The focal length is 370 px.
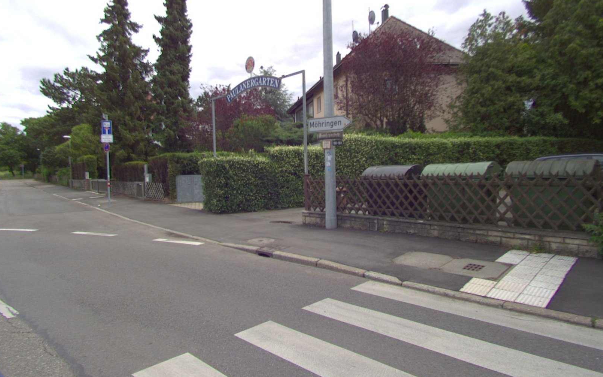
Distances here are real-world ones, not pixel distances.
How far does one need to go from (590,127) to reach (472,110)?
19.0 ft

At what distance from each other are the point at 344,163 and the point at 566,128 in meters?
11.1

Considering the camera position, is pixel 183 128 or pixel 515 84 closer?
pixel 515 84

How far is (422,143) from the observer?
48.9ft

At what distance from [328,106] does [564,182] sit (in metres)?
22.2

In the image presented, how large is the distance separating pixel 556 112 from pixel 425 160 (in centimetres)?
668

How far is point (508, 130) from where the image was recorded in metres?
17.7

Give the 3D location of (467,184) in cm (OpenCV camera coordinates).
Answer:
(303, -9, 706)

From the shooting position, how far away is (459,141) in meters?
15.4

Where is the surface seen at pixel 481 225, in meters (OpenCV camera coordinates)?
(3.19, 0.63, 6.88)

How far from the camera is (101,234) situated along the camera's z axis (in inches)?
379

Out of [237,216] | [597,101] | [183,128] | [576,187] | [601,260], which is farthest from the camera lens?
[183,128]

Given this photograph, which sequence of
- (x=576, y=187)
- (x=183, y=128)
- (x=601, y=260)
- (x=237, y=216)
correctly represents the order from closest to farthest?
1. (x=601, y=260)
2. (x=576, y=187)
3. (x=237, y=216)
4. (x=183, y=128)

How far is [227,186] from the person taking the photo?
43.0 ft

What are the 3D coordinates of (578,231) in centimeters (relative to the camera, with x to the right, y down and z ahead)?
(416, 63, 592)

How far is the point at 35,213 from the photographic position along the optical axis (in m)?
15.2

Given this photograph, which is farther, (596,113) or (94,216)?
(596,113)

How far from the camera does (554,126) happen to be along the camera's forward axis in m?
17.9

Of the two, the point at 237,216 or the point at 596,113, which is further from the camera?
the point at 596,113

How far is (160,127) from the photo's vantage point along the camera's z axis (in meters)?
23.1

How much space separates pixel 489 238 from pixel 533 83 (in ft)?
43.7

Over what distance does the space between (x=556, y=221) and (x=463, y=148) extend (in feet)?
32.8

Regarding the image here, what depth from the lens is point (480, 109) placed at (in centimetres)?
1678
